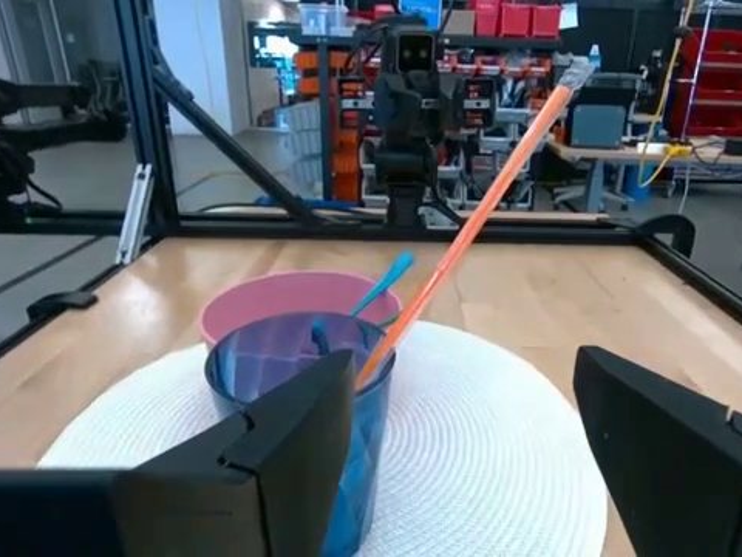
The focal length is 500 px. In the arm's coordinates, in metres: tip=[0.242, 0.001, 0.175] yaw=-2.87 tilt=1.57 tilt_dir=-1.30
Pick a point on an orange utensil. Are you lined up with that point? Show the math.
Orange utensil: at (575, 76)
Going straight down, the gripper lands: below the image
Gap right in the image ~ 0.054 m
Gap up in the image ~ 0.128 m
Image right, in the arm's axes = (cos(yaw), sin(yaw)) = (cos(-2.87), sin(-2.87)) = (-0.963, -0.268)
Image up, in the arm's axes = (-sin(yaw), cos(yaw)) = (0.268, -0.963)
Move = gap right * image right + gap up * image up = 0.054 * (-0.963, -0.268) + 0.128 * (0.268, -0.963) = (-0.018, -0.138) m
Goal = tip + move = (0.242, 0.001) + (-0.018, -0.138) = (0.224, -0.137) m
Length of the move = sqrt((-0.018)**2 + (-0.138)**2) = 0.139 m
Lined up (within 0.02 m)? 0.139 >= 0.02, so no
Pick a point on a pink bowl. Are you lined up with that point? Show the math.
Pink bowl: at (297, 291)
Going straight down, the gripper lands: below the image
Gap right in the image ~ -0.113 m
Gap up in the image ~ 0.310 m
Image right, in the arm's axes = (cos(yaw), sin(yaw)) = (cos(-2.87), sin(-2.87)) = (-0.963, -0.268)
Image up, in the arm's axes = (-sin(yaw), cos(yaw)) = (0.268, -0.963)
Move = gap right * image right + gap up * image up = -0.113 * (-0.963, -0.268) + 0.310 * (0.268, -0.963) = (0.192, -0.268) m
Goal = tip + move = (0.242, 0.001) + (0.192, -0.268) = (0.434, -0.267) m
Length of the move = sqrt(0.192**2 + (-0.268)**2) = 0.330 m
Lined up (within 0.02 m)? 0.330 >= 0.02, so no
